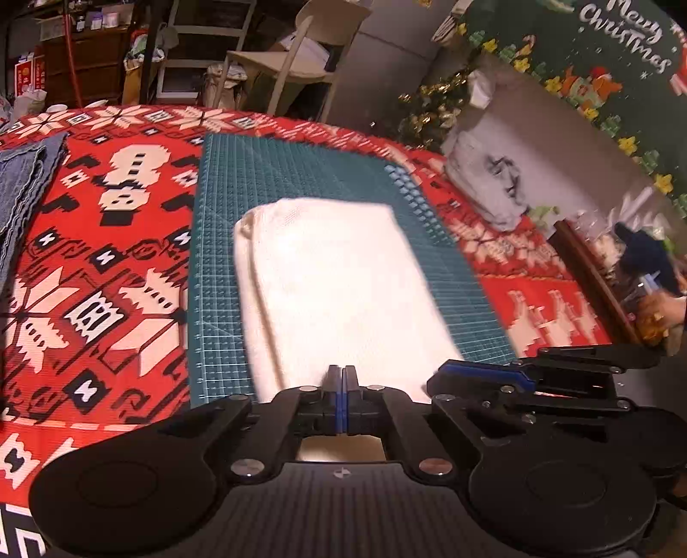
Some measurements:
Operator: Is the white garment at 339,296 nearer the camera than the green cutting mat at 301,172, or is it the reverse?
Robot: white garment
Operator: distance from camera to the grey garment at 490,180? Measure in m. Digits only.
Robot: 0.492
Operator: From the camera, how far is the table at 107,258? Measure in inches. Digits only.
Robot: 7.6
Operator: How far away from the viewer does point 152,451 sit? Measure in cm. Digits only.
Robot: 5.8
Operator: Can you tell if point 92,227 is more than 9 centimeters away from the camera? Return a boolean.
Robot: true
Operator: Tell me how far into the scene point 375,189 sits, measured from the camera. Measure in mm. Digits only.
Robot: 382
